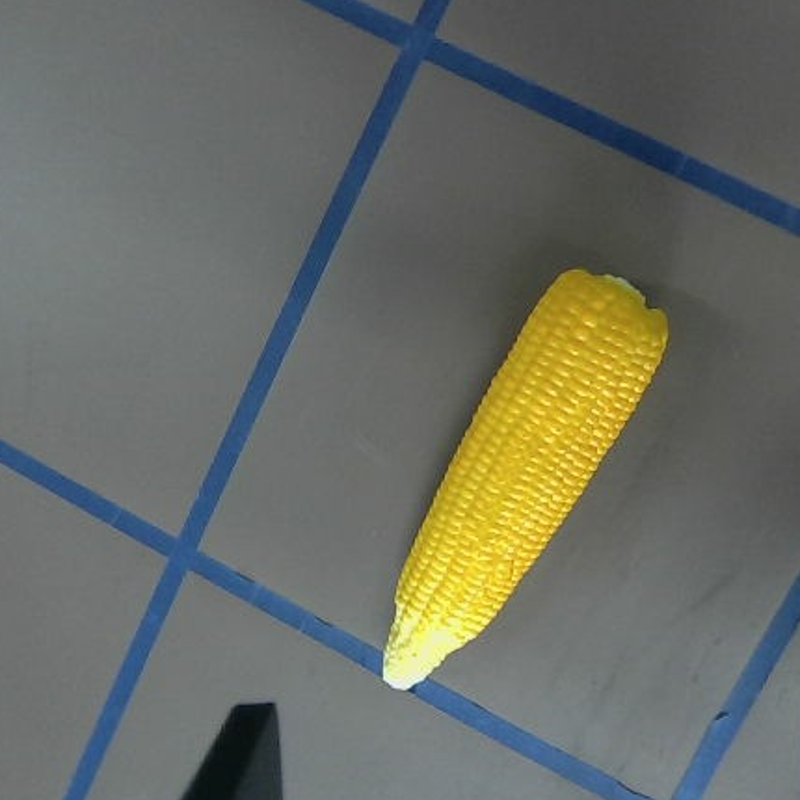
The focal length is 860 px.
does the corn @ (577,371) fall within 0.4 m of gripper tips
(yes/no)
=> Yes.
